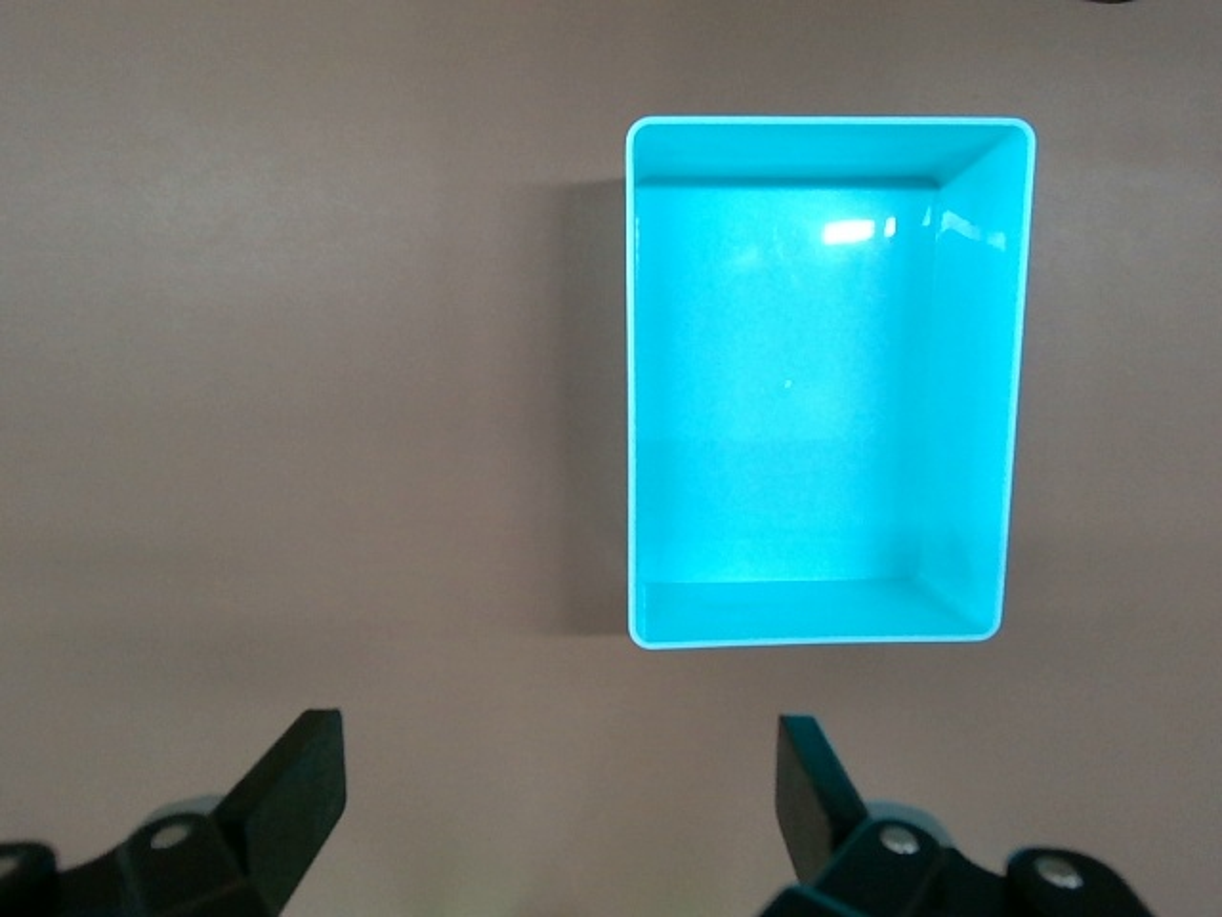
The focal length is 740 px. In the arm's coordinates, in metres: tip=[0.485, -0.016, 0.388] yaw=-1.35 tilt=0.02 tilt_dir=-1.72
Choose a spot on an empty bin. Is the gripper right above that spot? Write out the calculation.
Empty bin: pixel (632, 383)
Spot straight below the gripper: (587, 478)
Gap right in the picture: about 0.031 m
Gap up in the picture: about 0.071 m
Picture right, in the arm's axes = (cos(yaw), sin(yaw)) = (cos(-1.35), sin(-1.35)) = (0.219, -0.976)
Picture up, in the arm's axes = (-sin(yaw), cos(yaw)) = (0.976, 0.219)
Move = gap right * picture right + gap up * picture up = 0.031 * (0.219, -0.976) + 0.071 * (0.976, 0.219) = (0.076, -0.015) m
New position = tip + move = (0.485, -0.016) + (0.076, -0.015) = (0.561, -0.031) m
Distance to move = sqrt(0.076^2 + (-0.015)^2) = 0.077 m
Lined up (within 0.02 m)? 0.077 >= 0.02, so no
